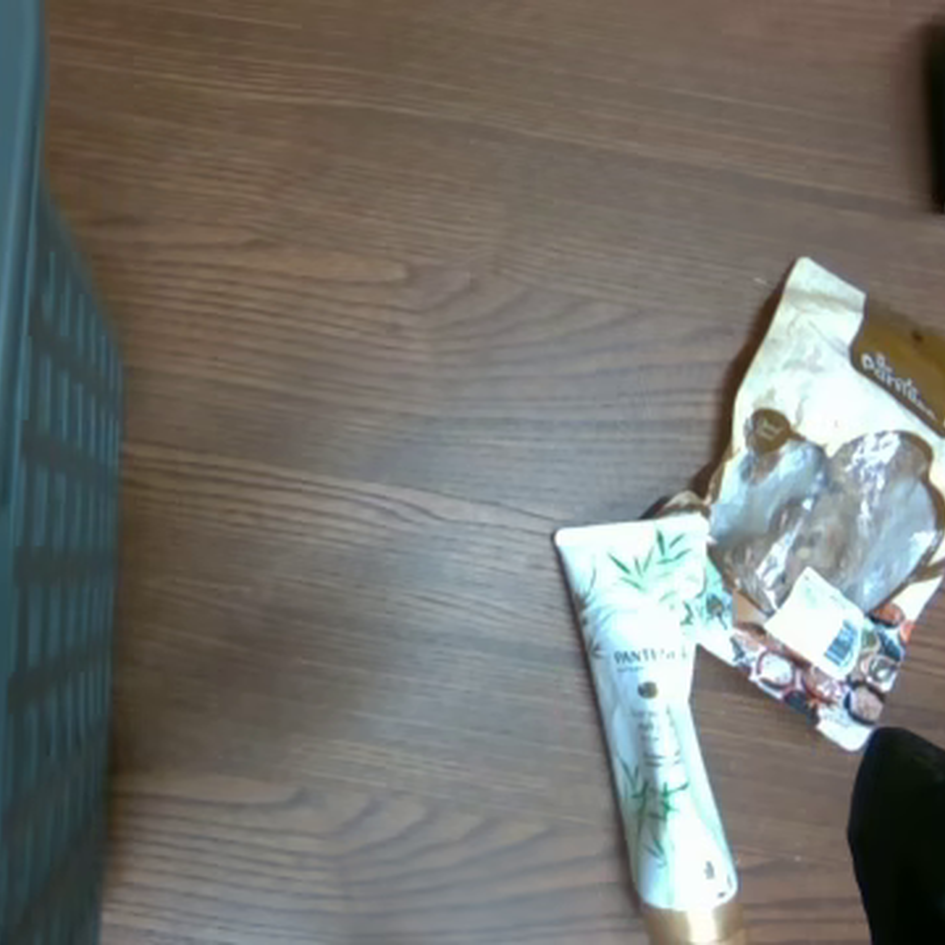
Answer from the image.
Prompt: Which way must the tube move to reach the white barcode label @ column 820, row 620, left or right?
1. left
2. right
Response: 2

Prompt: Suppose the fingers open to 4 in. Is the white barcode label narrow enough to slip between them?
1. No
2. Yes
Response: 2

